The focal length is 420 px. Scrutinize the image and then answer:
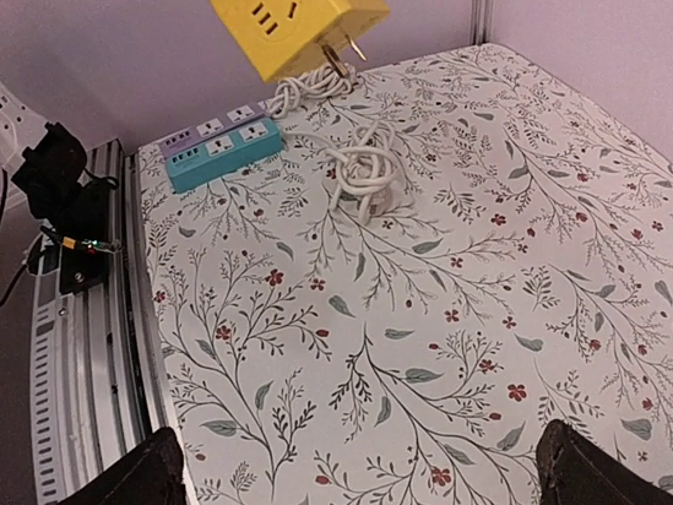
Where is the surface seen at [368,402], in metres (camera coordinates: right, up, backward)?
(0.026, -0.124, -0.331)

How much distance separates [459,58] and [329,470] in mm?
694

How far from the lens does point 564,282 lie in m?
0.377

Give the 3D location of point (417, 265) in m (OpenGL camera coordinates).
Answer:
(0.081, -0.013, -0.413)

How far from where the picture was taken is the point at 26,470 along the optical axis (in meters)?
0.300

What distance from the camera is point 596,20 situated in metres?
0.489

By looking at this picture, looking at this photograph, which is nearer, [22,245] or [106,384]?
[106,384]

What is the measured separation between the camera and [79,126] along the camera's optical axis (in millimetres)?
593

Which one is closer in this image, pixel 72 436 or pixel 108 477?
pixel 108 477

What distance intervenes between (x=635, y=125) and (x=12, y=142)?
0.829 m

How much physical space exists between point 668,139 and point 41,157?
2.668 ft

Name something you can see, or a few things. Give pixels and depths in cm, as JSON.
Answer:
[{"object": "strip", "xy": [221, 147], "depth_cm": 52.5}]

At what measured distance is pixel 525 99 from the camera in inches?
23.10

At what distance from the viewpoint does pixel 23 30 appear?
443 millimetres

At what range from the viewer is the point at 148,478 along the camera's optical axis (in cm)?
7.8

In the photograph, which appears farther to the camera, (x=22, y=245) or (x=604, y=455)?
(x=22, y=245)

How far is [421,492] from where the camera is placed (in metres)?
0.279

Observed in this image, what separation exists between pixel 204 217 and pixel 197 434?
0.260 metres
